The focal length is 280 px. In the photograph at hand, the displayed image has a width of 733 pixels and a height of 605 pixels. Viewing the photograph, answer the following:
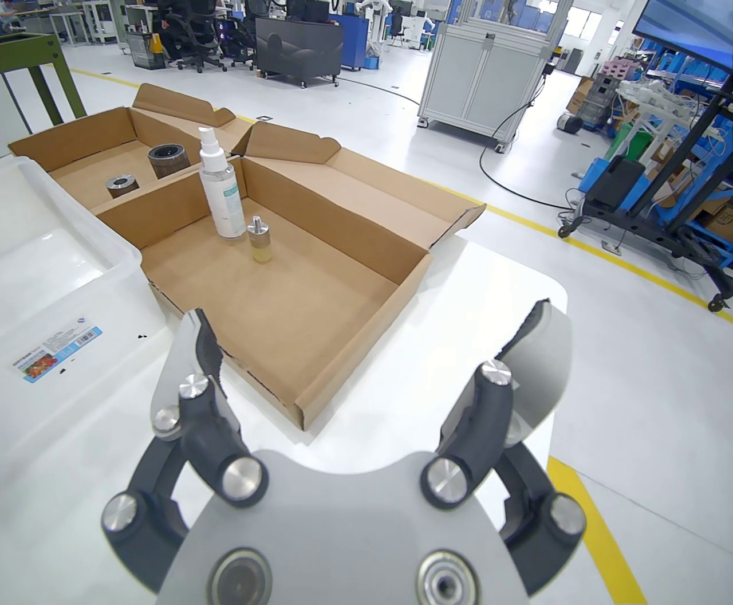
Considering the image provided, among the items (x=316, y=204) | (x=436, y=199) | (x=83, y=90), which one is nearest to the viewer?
(x=316, y=204)

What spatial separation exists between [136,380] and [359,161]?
52.5 cm

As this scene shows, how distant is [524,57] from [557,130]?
173.8 cm

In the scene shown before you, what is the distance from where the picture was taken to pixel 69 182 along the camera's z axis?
1.438ft

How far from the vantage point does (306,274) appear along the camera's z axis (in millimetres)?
364

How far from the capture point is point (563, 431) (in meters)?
0.867

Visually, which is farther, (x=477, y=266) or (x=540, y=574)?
(x=477, y=266)

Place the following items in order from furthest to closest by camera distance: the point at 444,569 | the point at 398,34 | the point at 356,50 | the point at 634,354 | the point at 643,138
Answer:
1. the point at 398,34
2. the point at 356,50
3. the point at 643,138
4. the point at 634,354
5. the point at 444,569

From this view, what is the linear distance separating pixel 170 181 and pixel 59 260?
0.178 metres

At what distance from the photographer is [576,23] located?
4267mm

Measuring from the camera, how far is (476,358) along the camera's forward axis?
31.3cm

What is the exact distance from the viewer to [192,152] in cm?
46.7

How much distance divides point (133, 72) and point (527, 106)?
14.507 ft

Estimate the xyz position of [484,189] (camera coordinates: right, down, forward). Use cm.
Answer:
(90.3, -72.1, 190.9)

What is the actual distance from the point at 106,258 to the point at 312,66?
159.11 inches

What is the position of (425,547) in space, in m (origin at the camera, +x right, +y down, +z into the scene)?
(0.013, 0.048, 0.048)

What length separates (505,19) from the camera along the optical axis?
2034 millimetres

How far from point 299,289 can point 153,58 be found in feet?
16.605

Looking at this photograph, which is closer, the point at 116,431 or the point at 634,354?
the point at 116,431

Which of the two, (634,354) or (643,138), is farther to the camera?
(643,138)

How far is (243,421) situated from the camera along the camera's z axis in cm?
24.7

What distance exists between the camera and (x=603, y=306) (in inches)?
49.99

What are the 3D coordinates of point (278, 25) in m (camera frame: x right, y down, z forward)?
(-0.911, -3.059, 2.961)
